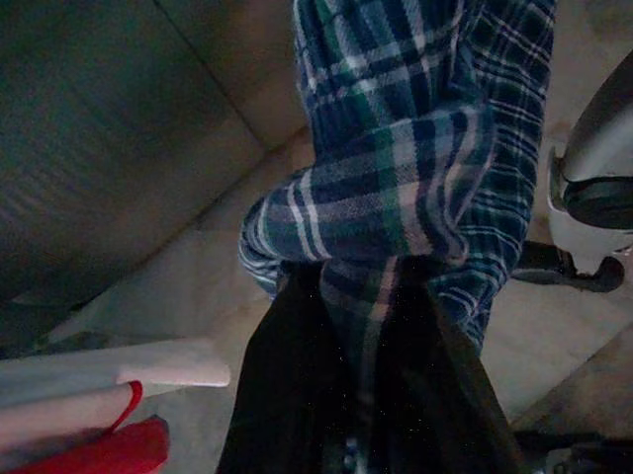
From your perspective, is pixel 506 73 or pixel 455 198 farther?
pixel 506 73

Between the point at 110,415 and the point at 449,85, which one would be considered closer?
the point at 449,85

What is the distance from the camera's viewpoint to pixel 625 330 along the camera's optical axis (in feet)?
1.97

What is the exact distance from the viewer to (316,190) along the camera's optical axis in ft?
0.21

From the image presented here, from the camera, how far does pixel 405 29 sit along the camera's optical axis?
0.06 m

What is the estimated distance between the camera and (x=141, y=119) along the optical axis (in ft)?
1.76

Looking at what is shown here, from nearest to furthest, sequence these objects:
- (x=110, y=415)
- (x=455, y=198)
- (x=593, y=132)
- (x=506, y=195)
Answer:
(x=455, y=198) → (x=506, y=195) → (x=593, y=132) → (x=110, y=415)

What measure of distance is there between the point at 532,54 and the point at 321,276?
200mm

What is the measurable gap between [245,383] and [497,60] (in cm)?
20.2

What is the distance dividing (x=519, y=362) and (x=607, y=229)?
30.3cm

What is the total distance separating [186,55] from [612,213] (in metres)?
0.51

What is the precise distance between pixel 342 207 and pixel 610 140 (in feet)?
1.11

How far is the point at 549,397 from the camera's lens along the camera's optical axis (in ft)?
1.98

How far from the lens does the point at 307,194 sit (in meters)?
0.06

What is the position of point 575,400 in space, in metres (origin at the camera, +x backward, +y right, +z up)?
(-0.593, 0.388, -0.246)

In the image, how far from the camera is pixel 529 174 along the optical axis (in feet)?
0.59

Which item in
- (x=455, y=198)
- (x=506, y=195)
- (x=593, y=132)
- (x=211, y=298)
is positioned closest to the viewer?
(x=455, y=198)

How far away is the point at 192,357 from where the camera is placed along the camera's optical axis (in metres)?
0.64

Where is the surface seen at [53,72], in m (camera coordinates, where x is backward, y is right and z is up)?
(-0.496, -0.327, 0.204)

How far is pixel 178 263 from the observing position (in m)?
0.88

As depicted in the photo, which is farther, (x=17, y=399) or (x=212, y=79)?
(x=212, y=79)

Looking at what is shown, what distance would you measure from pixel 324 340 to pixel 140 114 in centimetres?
55.5

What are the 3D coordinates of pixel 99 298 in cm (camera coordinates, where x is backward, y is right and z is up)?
(-90.2, -49.0, -14.1)
